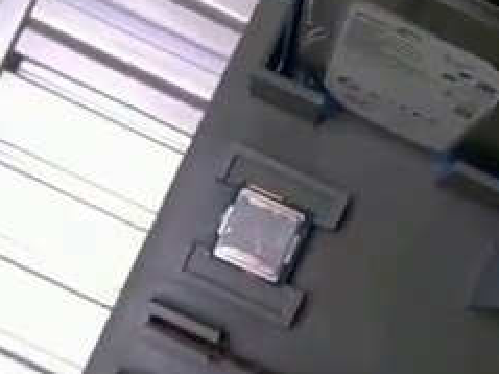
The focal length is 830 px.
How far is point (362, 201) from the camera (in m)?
0.371
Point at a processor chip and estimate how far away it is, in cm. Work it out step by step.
Position in the image: (259, 235)
Edge pixels: (222, 216), (295, 252)
Apparent span = sqrt((295 - 222)^2 + (252 - 216)^2) = 81 px
Physical span: about 3.5 cm
Distance = focal length * physical span / apparent span = 830 * 3.5 / 81 = 35.9 cm
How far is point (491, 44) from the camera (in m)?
0.240
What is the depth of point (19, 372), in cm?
37.7
